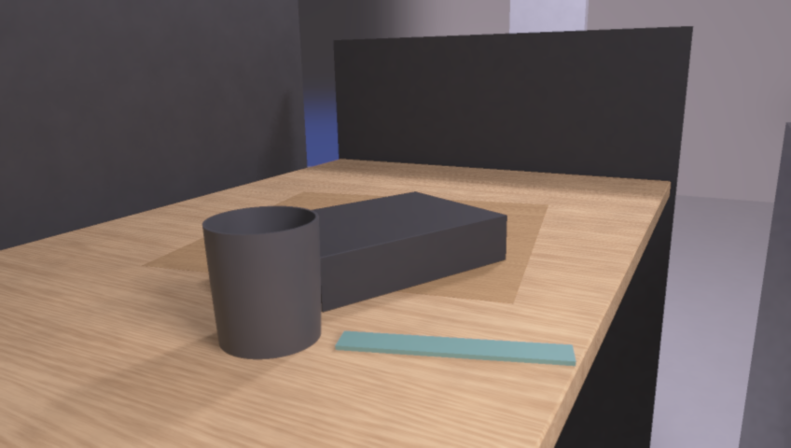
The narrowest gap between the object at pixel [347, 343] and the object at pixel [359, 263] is 5.4 cm.
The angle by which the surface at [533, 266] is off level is 0°.
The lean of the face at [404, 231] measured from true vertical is 90°.
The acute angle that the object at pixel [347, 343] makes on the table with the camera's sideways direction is 10°.
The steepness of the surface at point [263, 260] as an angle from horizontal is 89°.
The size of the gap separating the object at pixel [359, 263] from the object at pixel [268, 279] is 1.5 cm.
